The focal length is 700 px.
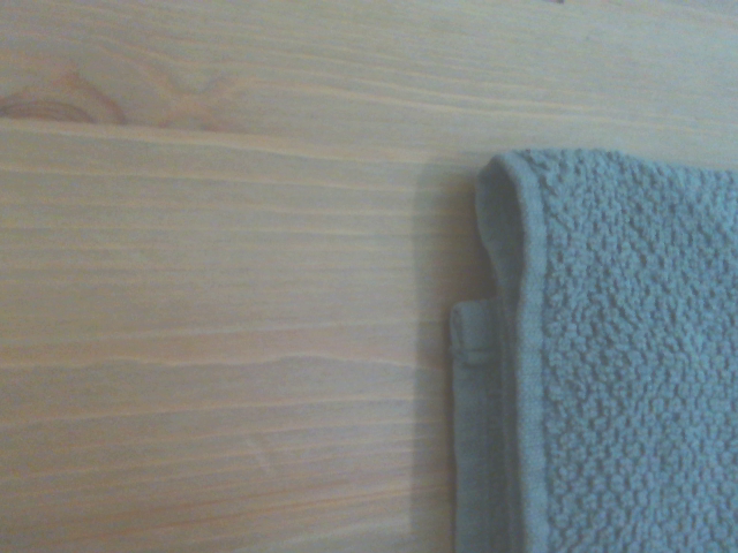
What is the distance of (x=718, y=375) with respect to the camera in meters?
0.192

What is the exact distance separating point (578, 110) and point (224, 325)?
0.416 feet

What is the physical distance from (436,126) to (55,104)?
9.5 centimetres

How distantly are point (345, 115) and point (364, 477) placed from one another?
0.301 feet

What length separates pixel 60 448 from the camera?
144 mm

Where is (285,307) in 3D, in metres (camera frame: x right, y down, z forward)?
(-0.019, 0.005, 0.168)

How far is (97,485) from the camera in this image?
14.6 cm

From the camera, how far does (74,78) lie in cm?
15.5

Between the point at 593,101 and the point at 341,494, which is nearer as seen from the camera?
the point at 341,494

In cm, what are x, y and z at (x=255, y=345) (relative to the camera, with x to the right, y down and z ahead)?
(-2.6, 1.4, 16.3)

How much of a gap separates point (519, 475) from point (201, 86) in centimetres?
11.9

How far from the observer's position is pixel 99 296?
151 mm

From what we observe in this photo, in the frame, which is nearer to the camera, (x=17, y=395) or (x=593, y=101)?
(x=17, y=395)

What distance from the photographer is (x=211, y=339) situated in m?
0.160

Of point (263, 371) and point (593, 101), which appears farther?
point (593, 101)

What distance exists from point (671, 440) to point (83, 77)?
0.549 ft

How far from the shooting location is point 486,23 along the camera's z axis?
0.668ft

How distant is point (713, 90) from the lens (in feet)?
0.781

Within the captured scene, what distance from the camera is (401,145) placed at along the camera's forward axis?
187mm

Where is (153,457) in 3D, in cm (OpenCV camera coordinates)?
(-4.6, 3.7, 15.1)

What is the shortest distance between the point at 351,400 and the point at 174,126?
7.7 cm
